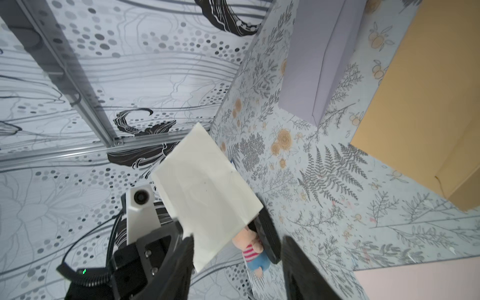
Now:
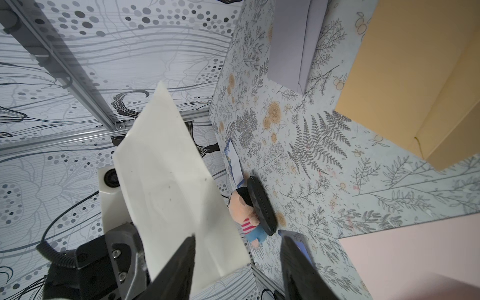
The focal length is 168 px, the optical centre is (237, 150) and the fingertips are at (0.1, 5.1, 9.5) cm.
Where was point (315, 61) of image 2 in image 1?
[330, 97]
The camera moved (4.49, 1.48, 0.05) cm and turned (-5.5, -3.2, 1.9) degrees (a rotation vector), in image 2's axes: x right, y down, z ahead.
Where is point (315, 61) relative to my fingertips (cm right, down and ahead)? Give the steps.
In image 1: (330, 97)
Lens distortion: small
With the camera's turn undone = (330, 97) rotated by (5.5, 3.2, -1.9) degrees = (344, 73)
Parallax in x = 344 - 315 = 29 px
Pixels from centre = 344 - 237 = 107 px
Depth = (focal length · move right - pixels from centre · move ahead) / parallax = (168 · 4.49 - 107 · 0.05) / 29 = (754.32 - 5.35) / 29 = 748.97 / 29 = 25.8 cm
Right of the camera ≈ 11.9 cm
Down from the camera ≈ -12.6 cm
Offset = (right, down, depth) - fingertips = (11.9, -12.6, 25.8) - (0.1, 5.1, 9.5) = (11.8, -17.7, 16.3) cm
Is that point where the fingertips would close? no
